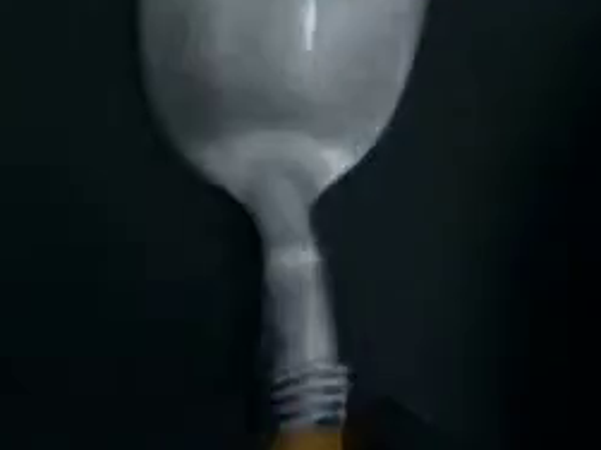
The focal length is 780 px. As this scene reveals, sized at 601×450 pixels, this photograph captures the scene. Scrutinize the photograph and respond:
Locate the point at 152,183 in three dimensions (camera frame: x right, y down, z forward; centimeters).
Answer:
(-2.2, -0.6, 11.6)

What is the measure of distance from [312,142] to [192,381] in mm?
41

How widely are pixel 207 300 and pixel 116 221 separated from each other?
20 mm

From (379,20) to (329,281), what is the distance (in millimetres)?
41

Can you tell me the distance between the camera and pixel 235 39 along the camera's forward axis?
4.61 inches

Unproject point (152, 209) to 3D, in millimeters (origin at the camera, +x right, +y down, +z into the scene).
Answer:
(-22, -2, 113)

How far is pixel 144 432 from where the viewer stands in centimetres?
11.1

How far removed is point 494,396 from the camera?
13.5cm

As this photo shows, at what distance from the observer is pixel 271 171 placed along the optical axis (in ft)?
0.396

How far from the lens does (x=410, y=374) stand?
0.422ft

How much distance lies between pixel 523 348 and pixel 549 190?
27mm

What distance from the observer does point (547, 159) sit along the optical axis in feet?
0.452

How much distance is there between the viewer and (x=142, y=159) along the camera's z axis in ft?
0.378

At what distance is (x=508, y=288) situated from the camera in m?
0.135

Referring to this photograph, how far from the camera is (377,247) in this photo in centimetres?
12.7

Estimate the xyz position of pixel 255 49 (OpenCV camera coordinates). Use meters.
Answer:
(-0.007, -0.026, 0.118)

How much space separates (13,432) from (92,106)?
4.7 centimetres

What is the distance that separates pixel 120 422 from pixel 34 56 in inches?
2.08

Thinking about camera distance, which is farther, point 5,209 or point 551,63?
point 551,63

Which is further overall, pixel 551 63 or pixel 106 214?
pixel 551 63
